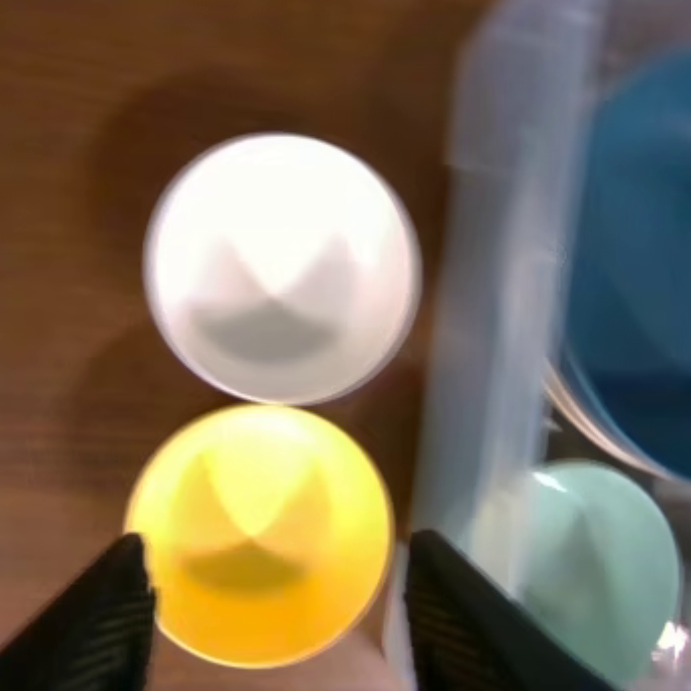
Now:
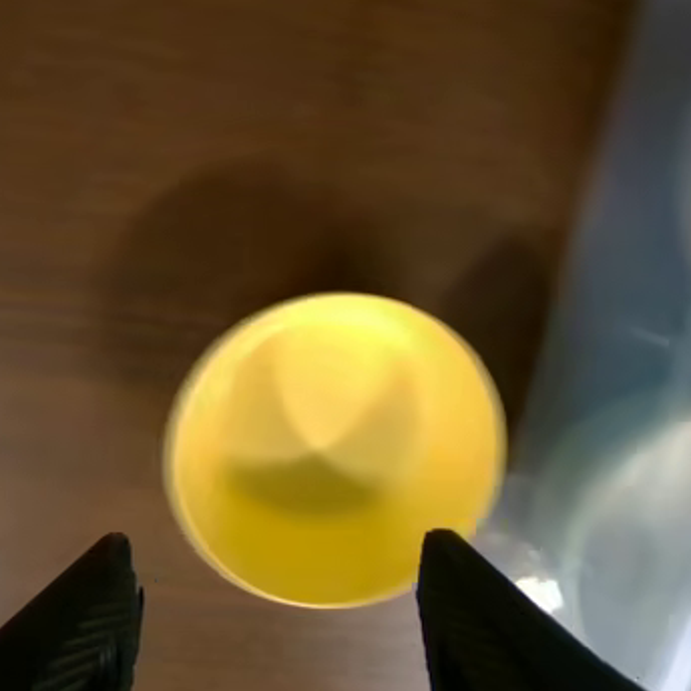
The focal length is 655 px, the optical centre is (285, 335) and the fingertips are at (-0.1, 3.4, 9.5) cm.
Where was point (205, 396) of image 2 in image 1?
[154, 497]
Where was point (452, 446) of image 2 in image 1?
[356, 524]
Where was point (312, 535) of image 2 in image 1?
[251, 610]
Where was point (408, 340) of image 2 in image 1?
[314, 441]
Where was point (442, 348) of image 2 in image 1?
[336, 444]
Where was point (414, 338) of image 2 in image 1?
[317, 438]
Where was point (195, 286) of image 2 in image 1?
[143, 408]
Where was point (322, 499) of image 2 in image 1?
[257, 578]
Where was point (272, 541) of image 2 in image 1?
[218, 617]
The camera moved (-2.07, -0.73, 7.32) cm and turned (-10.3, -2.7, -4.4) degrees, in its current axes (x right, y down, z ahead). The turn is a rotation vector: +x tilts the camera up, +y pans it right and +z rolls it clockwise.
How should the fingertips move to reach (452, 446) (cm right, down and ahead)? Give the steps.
Match in image 1: (356, 524)
Lens distortion: small
Without the rotation = (356, 524) rotated by (10.3, 2.7, 4.4) degrees = (375, 408)
Disparity in x = 375 − 452 = -77 px
Pixels from centre = 375 − 285 = 90 px
Depth = (focal length × move right − pixels from centre × move ahead) ÷ disparity = (655 × (-2.07) − 90 × 7.32) ÷ (-77) = (-1355.85 − 658.8) ÷ (-77) = -2014.65 ÷ (-77) = 26.2 cm
Right of the camera = (x − centre x) × depth ÷ focal length = (452 − 285) × 26.2 ÷ 655 = 6.7 cm
Down from the camera = (y − centre y) × depth ÷ focal length = (446 − 335) × 26.2 ÷ 655 = 4.4 cm
From the fingertips = (right, down, depth) − fingertips = (6.7, 4.4, 26.2) − (-0.1, 3.4, 9.5) = (6.8, 1.0, 16.7) cm
Between the fingers? no
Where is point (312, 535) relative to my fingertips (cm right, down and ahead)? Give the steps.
Match in image 1: (251, 610)
Lens distortion: small
Without the rotation = (251, 610) rotated by (10.3, 2.7, 4.4) degrees = (268, 478)
Disparity in y = 478 − 535 = -57 px
Pixels from centre = 478 − 335 = 143 px
Depth = (focal length × move down − pixels from centre × move ahead) ÷ disparity = (655 × (-0.73) − 143 × 7.32) ÷ (-57) = (-478.15 − 1046.76) ÷ (-57) = -1524.91 ÷ (-57) = 26.8 cm
Right of the camera = (x − centre x) × depth ÷ focal length = (312 − 285) × 26.8 ÷ 655 = 1.1 cm
Down from the camera = (y − centre y) × depth ÷ focal length = (535 − 335) × 26.8 ÷ 655 = 8.2 cm
From the fingertips = (right, down, depth) − fingertips = (1.1, 8.2, 26.8) − (-0.1, 3.4, 9.5) = (1.2, 4.8, 17.3) cm
Between the fingers? no
